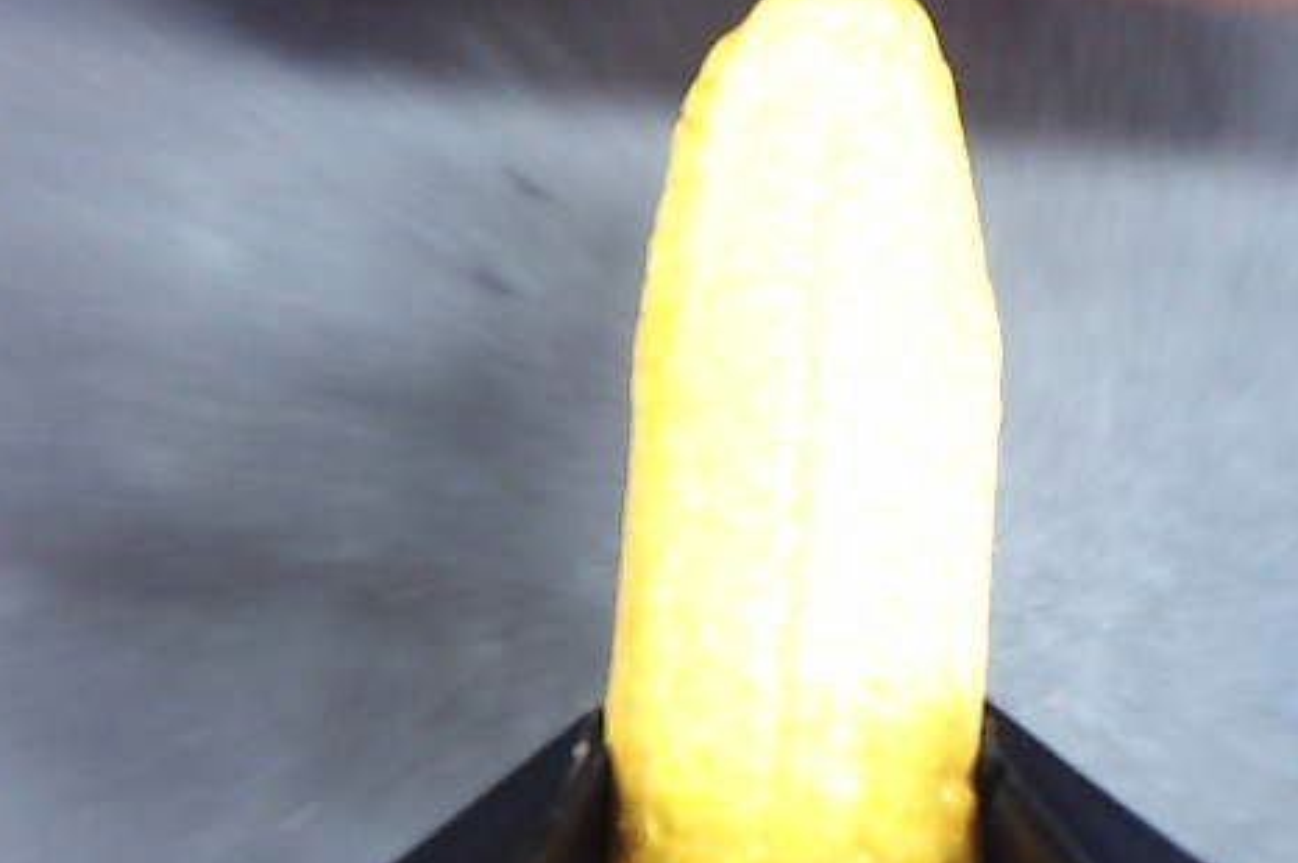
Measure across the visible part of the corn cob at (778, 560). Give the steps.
True span ≈ 3.4 cm
Edges: (621, 560), (989, 562)
Apparent span = √((989 − 621)² + (562 − 560)²) = 368 px
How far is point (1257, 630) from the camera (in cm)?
25.8
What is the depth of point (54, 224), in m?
0.286
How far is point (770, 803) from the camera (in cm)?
10.2
